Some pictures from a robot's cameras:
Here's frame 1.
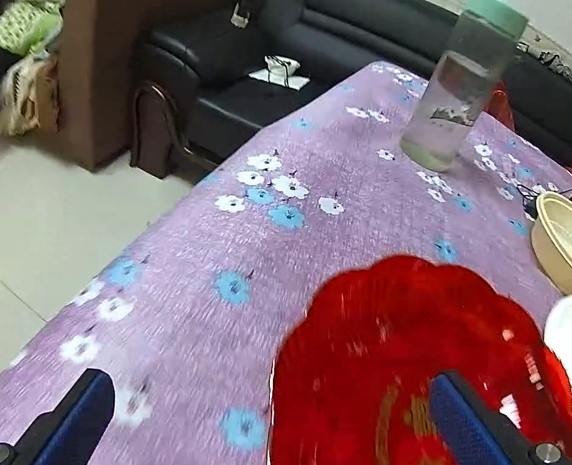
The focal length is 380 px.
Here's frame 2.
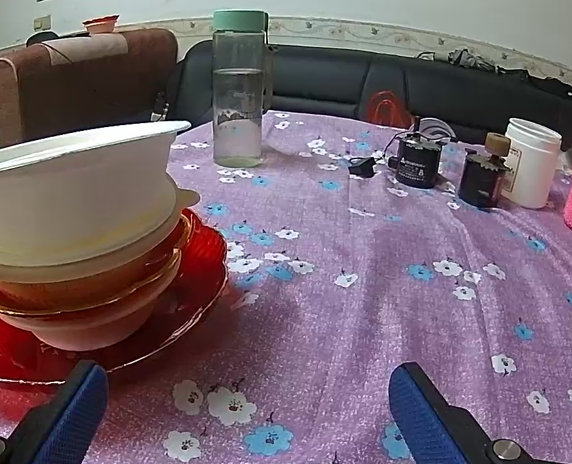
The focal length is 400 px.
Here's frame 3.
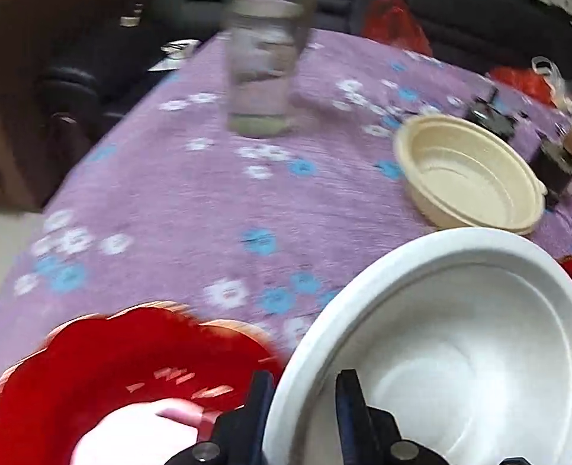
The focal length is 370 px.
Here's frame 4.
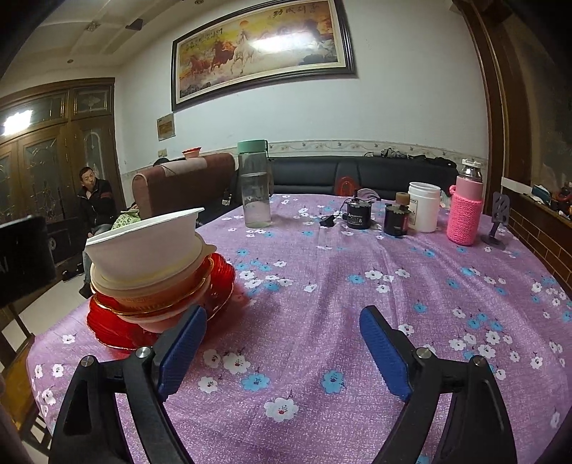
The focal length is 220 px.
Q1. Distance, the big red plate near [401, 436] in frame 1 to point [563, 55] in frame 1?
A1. about 71.1 inches

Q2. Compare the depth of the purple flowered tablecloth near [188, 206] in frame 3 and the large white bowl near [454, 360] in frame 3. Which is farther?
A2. the purple flowered tablecloth

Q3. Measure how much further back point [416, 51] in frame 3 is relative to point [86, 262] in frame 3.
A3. about 23.2 inches

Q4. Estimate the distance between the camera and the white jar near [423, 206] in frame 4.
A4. about 16.6 inches

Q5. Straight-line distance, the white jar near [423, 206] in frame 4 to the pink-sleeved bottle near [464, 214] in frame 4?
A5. about 4.0 inches

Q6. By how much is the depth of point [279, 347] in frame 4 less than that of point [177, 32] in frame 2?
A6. 64.8 inches

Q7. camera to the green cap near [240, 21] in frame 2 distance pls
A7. about 17.5 inches

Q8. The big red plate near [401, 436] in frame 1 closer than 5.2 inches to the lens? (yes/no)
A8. no

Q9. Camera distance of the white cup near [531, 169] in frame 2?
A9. about 18.3 inches

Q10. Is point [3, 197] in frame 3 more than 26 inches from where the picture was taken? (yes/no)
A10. yes

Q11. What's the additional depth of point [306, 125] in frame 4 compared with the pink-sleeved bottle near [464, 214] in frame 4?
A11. about 50.7 inches

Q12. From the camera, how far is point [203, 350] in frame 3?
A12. about 7.1 inches

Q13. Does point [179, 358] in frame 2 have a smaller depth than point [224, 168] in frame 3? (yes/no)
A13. yes

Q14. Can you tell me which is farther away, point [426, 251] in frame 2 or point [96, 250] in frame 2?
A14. point [426, 251] in frame 2

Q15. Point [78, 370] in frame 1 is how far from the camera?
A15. about 6.2 inches

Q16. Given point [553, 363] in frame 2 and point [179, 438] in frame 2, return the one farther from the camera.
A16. point [553, 363] in frame 2

